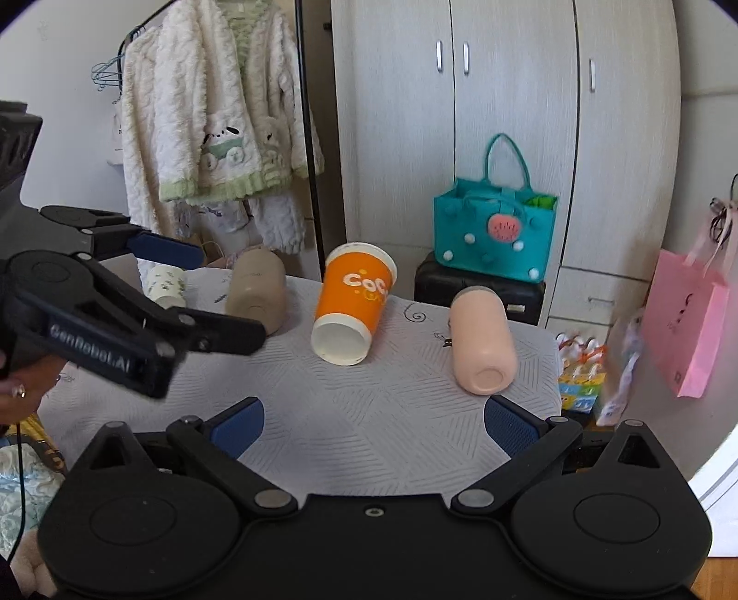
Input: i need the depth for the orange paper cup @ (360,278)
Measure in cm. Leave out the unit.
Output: 36.7
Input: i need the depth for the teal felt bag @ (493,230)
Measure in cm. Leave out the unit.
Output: 73.7
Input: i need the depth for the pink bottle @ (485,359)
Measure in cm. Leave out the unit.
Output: 28.5
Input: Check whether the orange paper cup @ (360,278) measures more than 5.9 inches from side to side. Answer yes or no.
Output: no
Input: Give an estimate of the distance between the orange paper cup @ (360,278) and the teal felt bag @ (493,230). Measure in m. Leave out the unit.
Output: 0.499
